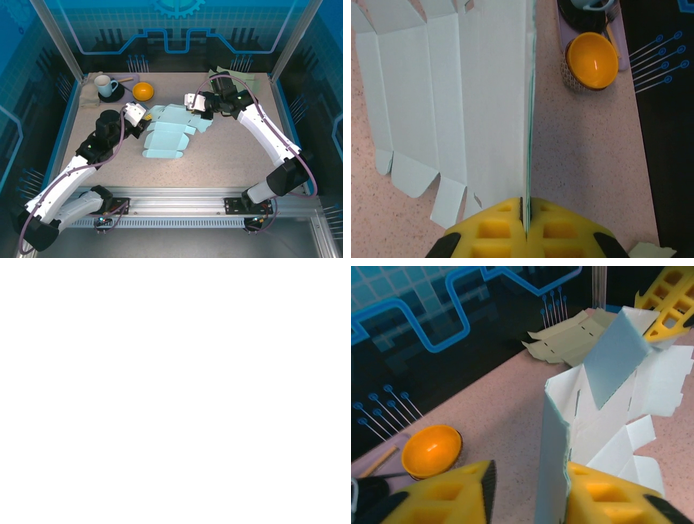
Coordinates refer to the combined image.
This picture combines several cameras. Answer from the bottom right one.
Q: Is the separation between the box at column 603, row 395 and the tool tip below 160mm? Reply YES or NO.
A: YES
